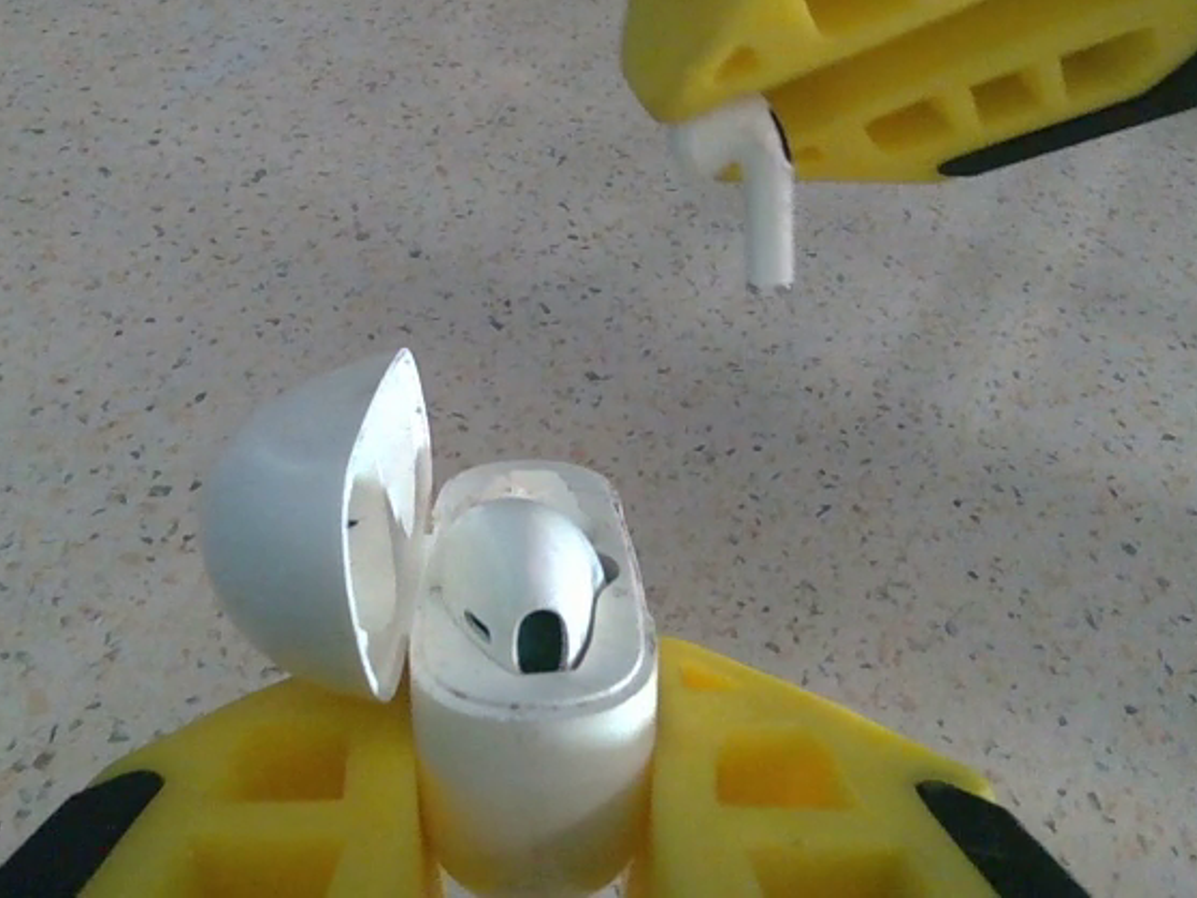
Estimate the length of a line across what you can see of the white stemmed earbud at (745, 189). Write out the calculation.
Physical size: about 2.4 cm
Endpoints: (715, 112), (785, 287)
Size in pixels = sqrt((785 - 715)^2 + (287 - 112)^2) = 188 px
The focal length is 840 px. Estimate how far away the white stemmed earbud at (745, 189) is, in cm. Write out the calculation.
Distance = focal length * physical size / size in pixels = 840 * 2.4 / 188 = 10.7 cm
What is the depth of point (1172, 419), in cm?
24.6
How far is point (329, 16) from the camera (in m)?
0.342
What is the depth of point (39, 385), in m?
0.205
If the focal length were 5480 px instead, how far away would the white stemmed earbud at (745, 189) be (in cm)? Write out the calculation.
Distance = focal length * physical size / size in pixels = 5480 * 2.4 / 188 = 70.0 cm
